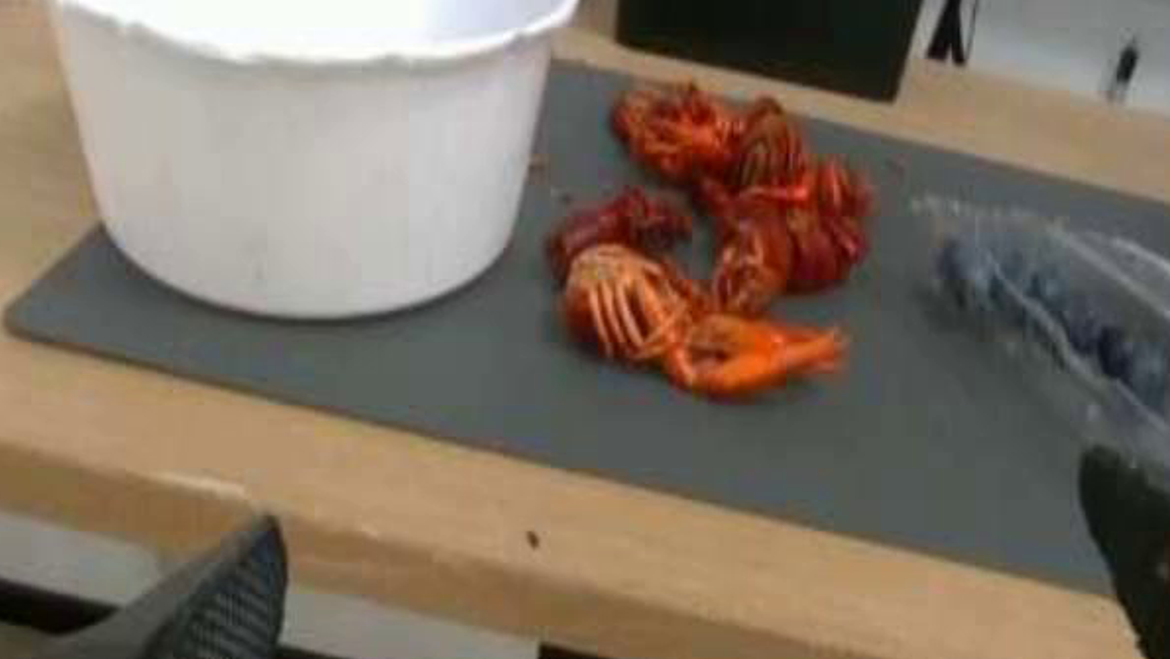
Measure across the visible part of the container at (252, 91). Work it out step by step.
Physical span ≈ 18.4 cm
Endpoints: (64, 68), (533, 127)
Apparent span = √((533 - 64)² + (127 - 68)²) = 473 px
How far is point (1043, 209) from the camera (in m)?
0.64
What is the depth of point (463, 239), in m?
0.41
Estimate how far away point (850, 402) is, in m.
0.42
